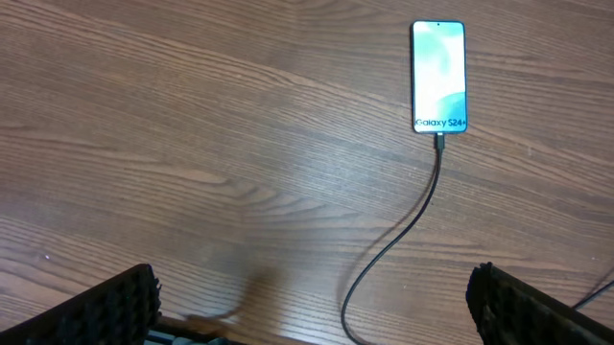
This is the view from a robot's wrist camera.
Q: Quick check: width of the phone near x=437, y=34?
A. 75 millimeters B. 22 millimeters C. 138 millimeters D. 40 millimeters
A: A.
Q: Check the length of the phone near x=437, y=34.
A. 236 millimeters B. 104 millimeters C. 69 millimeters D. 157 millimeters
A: D.
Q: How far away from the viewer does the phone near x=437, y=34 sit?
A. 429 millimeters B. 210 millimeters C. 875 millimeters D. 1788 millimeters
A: A.
